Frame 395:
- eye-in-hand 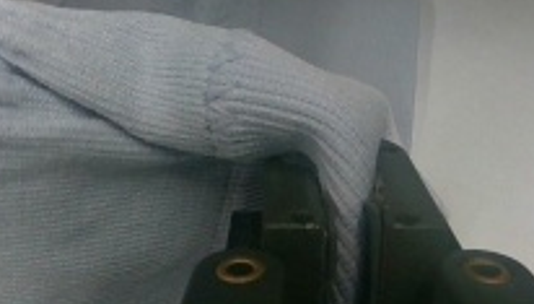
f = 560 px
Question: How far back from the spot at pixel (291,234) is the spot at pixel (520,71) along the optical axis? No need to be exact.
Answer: 0.11 m.

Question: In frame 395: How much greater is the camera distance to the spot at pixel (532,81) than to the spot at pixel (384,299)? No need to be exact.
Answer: 0.11 m.

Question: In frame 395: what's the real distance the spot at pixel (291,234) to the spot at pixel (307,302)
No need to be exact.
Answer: 0.01 m.

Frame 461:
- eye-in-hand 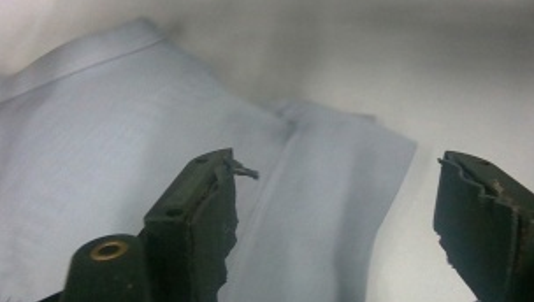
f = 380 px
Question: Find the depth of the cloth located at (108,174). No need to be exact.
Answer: 0.21 m.

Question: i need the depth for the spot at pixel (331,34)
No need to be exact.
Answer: 0.24 m.

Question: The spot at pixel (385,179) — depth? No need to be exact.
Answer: 0.19 m.

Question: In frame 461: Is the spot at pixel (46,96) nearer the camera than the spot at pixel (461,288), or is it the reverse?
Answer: The spot at pixel (461,288).

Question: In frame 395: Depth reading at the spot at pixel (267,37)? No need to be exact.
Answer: 0.21 m.

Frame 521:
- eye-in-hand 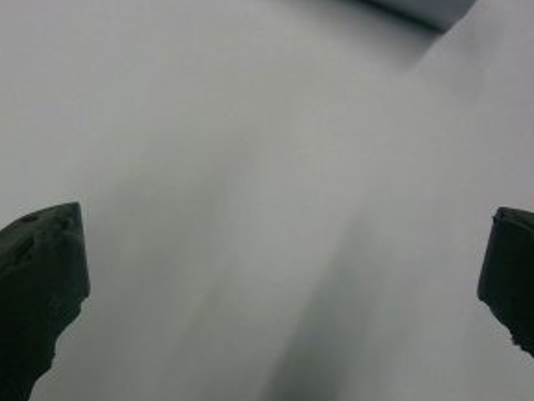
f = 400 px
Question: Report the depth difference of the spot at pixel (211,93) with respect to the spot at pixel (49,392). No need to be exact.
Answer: 0.06 m.

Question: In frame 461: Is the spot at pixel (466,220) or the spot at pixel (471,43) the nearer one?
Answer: The spot at pixel (466,220).

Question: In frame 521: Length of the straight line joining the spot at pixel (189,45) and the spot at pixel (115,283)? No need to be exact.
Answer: 0.12 m.

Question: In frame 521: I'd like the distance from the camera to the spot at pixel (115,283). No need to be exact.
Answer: 0.14 m.

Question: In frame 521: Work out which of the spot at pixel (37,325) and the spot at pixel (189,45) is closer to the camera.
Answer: The spot at pixel (37,325).

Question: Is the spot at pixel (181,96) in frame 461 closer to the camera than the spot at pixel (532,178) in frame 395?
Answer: No.

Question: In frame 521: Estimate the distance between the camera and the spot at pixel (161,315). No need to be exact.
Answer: 0.14 m.

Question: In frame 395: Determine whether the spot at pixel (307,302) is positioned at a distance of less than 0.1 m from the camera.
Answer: Yes.

